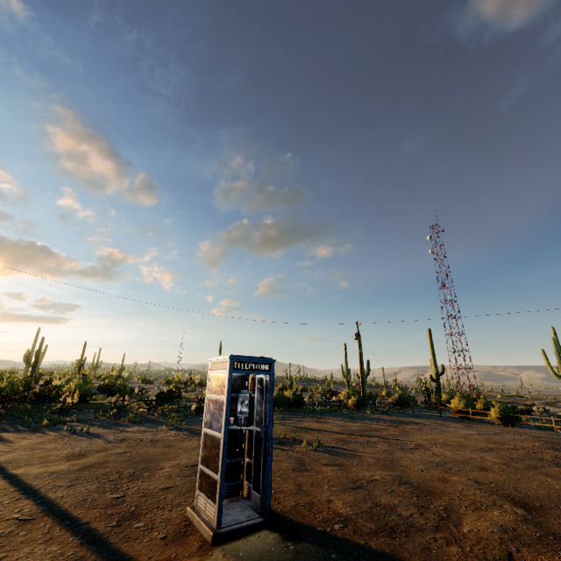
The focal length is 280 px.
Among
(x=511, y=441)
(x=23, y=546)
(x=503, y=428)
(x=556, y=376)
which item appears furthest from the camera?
(x=556, y=376)

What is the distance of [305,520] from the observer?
4.91 m

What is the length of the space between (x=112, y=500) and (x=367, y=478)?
5.87 m

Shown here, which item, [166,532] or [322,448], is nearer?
[166,532]

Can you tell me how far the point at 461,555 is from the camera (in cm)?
404

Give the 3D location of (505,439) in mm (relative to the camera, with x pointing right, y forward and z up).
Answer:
(10308, 12859, -7294)

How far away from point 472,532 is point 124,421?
15.2 meters

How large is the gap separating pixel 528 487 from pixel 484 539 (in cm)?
369

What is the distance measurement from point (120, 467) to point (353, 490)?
601 centimetres

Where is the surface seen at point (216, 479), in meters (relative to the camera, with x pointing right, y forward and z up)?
(-1.03, 4.54, -3.22)

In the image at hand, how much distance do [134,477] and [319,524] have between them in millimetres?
4703

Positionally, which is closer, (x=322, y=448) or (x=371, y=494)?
(x=371, y=494)

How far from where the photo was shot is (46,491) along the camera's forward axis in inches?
226

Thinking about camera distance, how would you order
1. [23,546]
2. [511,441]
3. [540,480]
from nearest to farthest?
[23,546]
[540,480]
[511,441]

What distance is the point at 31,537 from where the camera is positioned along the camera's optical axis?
4.16 metres

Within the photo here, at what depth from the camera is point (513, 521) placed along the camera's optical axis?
5094mm

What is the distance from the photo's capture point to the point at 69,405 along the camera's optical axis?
16484mm

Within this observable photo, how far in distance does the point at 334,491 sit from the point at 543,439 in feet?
45.3

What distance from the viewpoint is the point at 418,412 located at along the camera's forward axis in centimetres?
2769

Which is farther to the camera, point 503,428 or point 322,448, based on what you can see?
point 503,428

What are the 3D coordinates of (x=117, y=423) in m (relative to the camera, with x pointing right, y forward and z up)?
(-8.13, 13.95, -7.13)

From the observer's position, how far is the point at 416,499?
19.8 ft

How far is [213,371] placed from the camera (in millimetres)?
5559
